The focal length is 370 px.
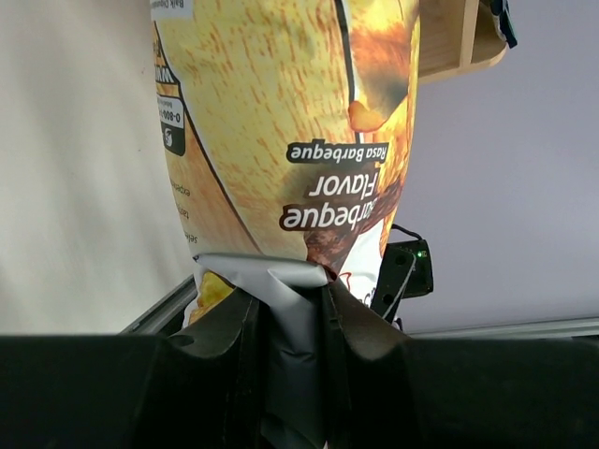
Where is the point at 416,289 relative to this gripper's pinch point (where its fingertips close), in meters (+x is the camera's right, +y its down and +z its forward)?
(0.117, 0.042, 0.214)

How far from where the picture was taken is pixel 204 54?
8.4 cm

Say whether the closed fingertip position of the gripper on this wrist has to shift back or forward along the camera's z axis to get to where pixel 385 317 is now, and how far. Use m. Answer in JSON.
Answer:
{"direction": "forward", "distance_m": 0.119}

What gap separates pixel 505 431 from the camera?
2.9 centimetres

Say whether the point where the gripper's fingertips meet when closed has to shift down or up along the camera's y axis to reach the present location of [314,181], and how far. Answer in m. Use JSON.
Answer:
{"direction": "up", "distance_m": 0.031}

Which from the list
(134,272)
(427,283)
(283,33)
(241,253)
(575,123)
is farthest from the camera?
(575,123)

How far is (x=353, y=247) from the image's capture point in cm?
11.1

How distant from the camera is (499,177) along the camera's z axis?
2.211ft

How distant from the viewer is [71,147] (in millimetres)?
361

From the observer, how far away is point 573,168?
0.65 meters

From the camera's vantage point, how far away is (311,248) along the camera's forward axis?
10.4 centimetres

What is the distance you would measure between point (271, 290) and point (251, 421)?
0.115 feet

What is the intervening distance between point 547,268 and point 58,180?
0.81 metres

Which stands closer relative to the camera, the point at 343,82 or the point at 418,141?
the point at 343,82

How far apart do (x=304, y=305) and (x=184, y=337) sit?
0.04 m

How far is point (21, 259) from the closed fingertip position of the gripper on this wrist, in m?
0.27

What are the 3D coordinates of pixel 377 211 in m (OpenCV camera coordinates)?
(0.023, -0.005, 0.110)

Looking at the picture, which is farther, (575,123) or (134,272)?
(575,123)

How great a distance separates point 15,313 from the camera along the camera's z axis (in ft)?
0.93

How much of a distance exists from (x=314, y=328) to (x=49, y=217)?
1.044ft

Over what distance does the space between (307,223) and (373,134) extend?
0.096 feet

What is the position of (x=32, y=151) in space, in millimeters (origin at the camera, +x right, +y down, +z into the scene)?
(-238, -68, 319)

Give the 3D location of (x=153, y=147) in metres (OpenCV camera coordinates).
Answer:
(-0.200, -0.110, 0.494)

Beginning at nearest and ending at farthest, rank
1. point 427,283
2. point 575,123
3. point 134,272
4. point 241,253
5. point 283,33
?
point 283,33, point 241,253, point 427,283, point 134,272, point 575,123

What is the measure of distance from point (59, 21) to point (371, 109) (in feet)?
1.41

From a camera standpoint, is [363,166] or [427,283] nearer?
[363,166]

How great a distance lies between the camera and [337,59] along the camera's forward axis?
0.273ft
